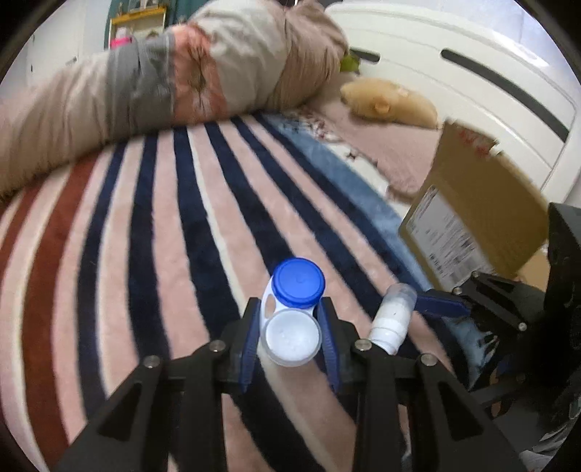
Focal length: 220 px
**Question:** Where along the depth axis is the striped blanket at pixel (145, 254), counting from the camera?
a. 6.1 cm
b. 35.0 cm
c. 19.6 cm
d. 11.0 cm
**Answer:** c

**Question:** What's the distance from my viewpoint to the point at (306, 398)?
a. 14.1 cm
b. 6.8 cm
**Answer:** a

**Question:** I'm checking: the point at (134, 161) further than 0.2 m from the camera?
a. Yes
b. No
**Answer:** a

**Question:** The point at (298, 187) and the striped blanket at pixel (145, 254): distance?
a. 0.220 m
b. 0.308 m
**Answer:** a

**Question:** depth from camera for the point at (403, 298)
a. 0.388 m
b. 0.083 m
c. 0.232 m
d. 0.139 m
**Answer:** d

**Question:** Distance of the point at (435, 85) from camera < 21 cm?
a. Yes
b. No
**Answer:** b

